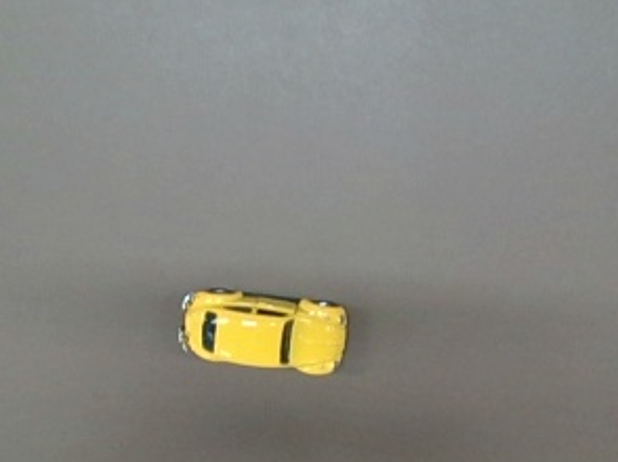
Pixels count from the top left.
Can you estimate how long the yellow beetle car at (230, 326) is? Roughly 10.8 cm.
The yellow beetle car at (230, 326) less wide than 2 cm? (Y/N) N.
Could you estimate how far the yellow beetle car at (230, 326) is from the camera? Roughly 51.6 cm.
